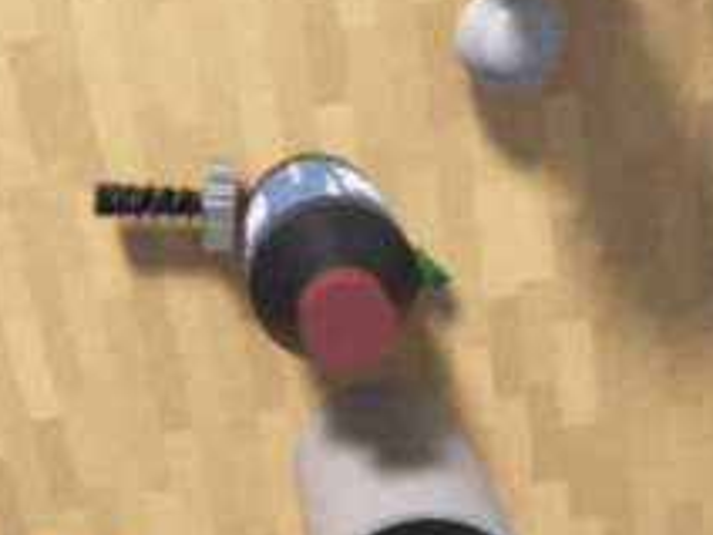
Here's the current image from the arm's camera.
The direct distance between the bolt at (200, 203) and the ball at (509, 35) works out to 13.2 cm.
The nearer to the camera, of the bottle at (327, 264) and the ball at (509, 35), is the bottle.
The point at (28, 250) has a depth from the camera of 41.3 cm.
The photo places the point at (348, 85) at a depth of 41.2 cm.
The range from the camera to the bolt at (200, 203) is 39.3 cm.
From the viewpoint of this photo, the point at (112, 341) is 43.2 cm away.
